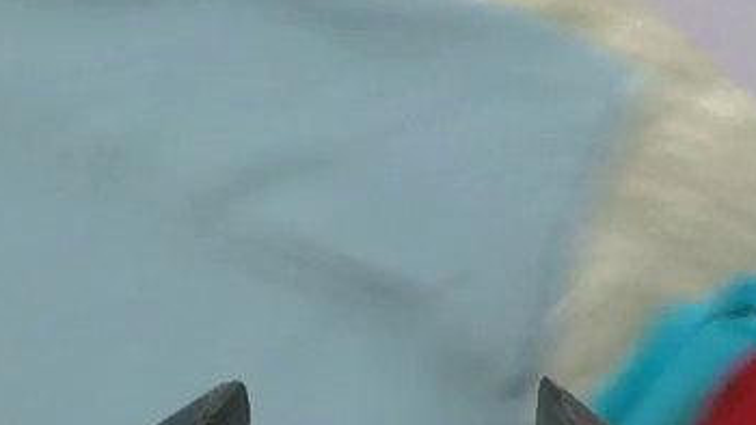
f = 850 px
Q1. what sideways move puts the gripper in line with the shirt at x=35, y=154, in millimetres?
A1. Left: 128 mm.

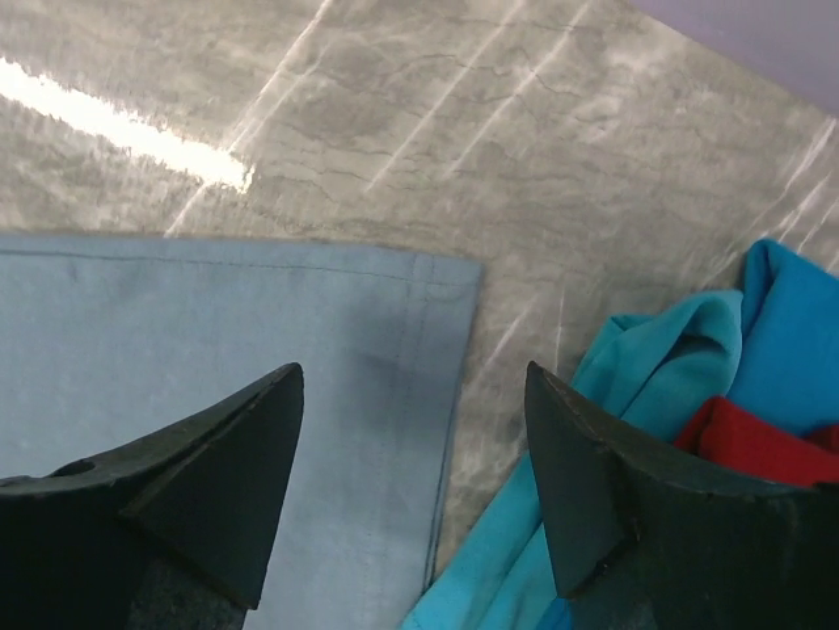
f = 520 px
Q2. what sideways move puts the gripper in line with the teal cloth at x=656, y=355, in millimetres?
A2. Right: 76 mm.

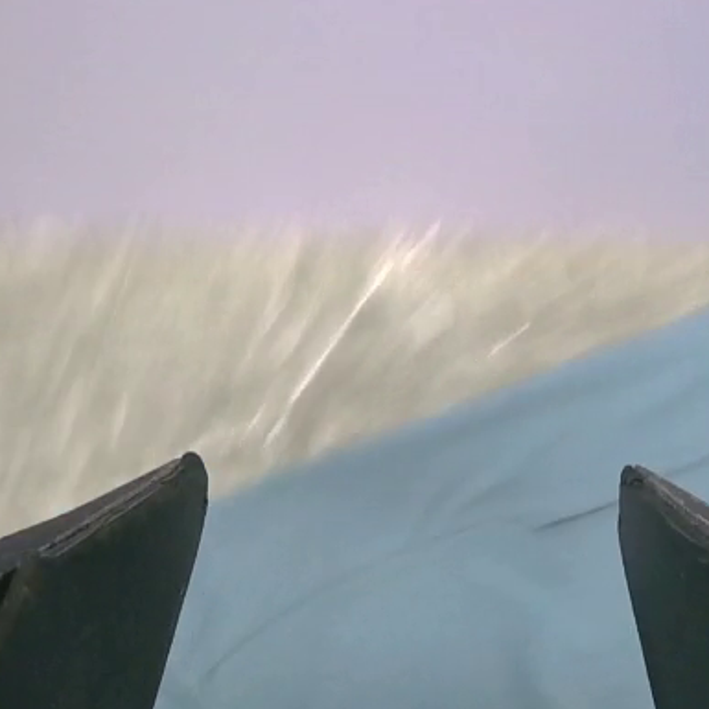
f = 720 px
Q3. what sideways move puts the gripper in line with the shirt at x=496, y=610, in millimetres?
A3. Right: 41 mm.

